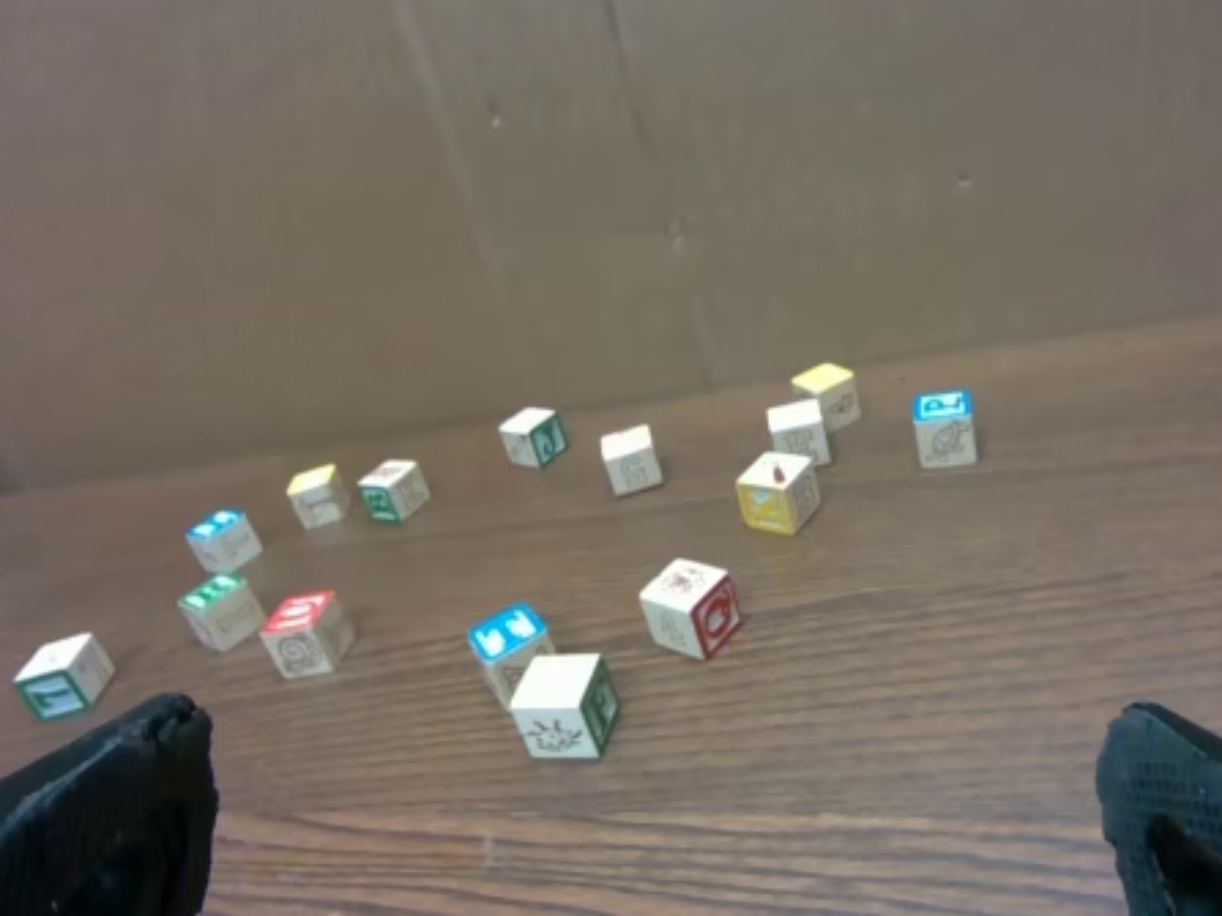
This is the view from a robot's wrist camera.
Jaw opening for the yellow cube near (775, 490)? Reply in plain English. -> The real-world width of the yellow cube near (775, 490) is close to 1.7 inches.
Can you tell how far the yellow cube near (775, 490) is from the camera? Reply in plain English. -> The estimated depth of the yellow cube near (775, 490) from the camera is 17.7 inches.
Guess how far the red-topped cube near (304, 632) is from the lens. Reply in plain English. -> The estimated depth of the red-topped cube near (304, 632) from the camera is 17.5 inches.
